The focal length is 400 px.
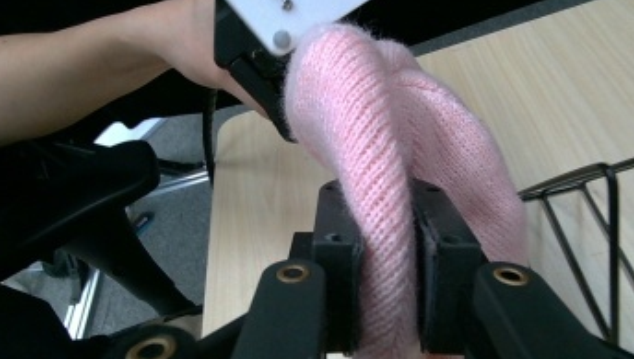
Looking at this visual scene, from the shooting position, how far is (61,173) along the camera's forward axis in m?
0.47

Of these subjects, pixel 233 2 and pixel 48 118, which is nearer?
pixel 233 2

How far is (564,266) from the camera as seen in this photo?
0.28 metres

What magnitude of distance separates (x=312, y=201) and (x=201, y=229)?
3.182 ft

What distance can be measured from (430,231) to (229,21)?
0.522 ft

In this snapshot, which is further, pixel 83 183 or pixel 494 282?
pixel 83 183

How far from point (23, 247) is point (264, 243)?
260 millimetres

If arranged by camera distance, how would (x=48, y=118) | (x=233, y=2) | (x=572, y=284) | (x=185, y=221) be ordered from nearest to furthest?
(x=233, y=2), (x=572, y=284), (x=48, y=118), (x=185, y=221)

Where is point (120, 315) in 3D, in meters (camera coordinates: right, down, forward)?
(-0.586, 0.409, 1.227)

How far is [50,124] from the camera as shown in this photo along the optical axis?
0.36 m

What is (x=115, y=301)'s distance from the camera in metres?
1.27

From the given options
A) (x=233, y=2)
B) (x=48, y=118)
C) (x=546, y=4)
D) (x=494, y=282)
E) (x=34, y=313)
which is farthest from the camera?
(x=546, y=4)

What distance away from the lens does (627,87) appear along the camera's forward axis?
0.34 m

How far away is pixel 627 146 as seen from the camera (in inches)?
12.29

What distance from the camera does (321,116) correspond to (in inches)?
4.04

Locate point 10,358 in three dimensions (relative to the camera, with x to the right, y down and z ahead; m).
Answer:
(-0.278, 0.163, 0.377)

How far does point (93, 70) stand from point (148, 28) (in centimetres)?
7.4

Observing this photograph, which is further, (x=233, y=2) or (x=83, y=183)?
(x=83, y=183)

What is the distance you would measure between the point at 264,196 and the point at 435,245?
342 mm

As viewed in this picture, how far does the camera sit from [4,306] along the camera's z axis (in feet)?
1.37

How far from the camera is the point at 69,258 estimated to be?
1325 mm

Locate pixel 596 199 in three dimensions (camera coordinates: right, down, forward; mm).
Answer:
(217, 16, 298)

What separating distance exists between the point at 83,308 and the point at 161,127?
697mm
